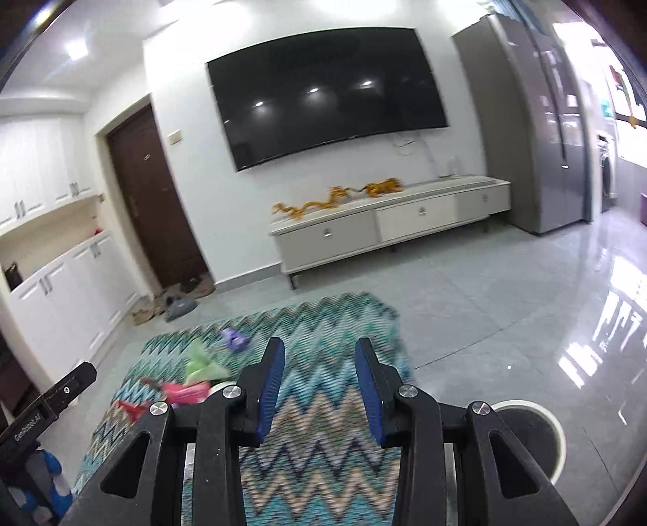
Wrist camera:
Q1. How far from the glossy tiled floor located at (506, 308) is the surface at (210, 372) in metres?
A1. 1.18 meters

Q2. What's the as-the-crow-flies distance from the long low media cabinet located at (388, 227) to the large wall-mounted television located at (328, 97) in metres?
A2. That's roughly 0.95 meters.

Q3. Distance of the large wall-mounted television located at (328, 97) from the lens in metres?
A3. Approximately 1.28 meters.

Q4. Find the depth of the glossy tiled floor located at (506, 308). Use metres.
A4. 0.91 meters from the camera.

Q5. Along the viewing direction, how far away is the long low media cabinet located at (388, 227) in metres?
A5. 1.49 meters.

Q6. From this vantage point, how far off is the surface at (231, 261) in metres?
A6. I'd estimate 1.80 meters.

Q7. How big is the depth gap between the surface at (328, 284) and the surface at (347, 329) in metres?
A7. 1.14 meters more distance.

